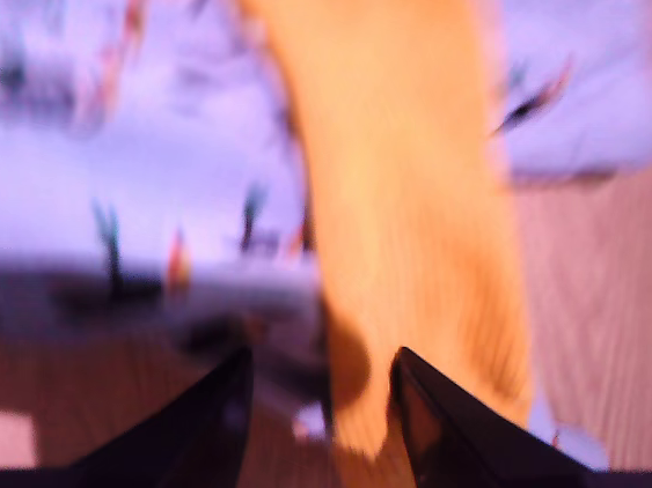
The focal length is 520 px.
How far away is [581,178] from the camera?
8.20 inches

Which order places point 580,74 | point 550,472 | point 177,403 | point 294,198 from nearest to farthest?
1. point 550,472
2. point 177,403
3. point 294,198
4. point 580,74

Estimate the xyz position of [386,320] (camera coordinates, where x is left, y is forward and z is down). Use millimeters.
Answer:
(-15, 130, 19)

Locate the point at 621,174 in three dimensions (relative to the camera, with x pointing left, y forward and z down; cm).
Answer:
(-12.0, 21.7, -2.8)

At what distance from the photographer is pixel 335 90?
12.7 cm

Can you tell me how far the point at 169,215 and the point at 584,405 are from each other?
0.187m

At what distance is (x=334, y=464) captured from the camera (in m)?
0.163

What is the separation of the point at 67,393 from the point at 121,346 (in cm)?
1.7

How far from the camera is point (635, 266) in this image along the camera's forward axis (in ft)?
0.735

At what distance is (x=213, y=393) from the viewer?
10.2 cm

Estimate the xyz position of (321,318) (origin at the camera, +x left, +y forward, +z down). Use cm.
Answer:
(0.1, 12.5, 1.8)

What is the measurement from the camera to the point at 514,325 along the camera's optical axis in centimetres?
14.3

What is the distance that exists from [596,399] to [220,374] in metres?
0.173

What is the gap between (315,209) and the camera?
0.406 ft

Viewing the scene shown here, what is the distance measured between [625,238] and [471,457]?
0.174 m

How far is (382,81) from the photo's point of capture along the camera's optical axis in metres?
0.133

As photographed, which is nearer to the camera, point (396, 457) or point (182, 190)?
point (182, 190)

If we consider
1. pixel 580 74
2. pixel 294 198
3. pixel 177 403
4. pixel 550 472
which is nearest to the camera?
pixel 550 472

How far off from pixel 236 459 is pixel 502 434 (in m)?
0.056

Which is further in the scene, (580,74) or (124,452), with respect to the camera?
(580,74)

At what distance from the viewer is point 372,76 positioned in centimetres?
13.2
